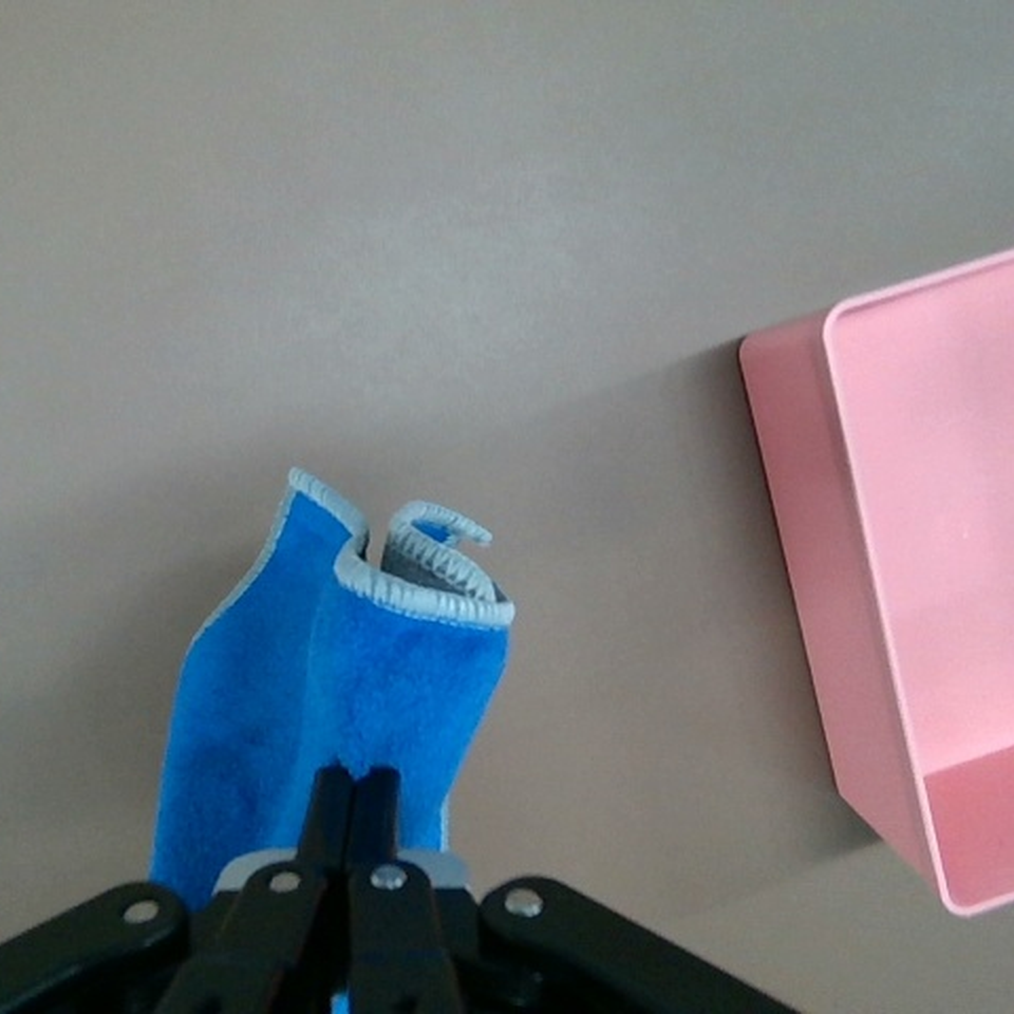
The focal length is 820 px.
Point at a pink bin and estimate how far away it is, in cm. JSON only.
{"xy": [917, 410], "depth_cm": 48.0}
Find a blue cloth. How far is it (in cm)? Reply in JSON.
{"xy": [358, 664], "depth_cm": 16.1}
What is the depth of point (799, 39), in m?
0.444
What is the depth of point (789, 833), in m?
0.514
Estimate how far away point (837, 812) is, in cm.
51.6
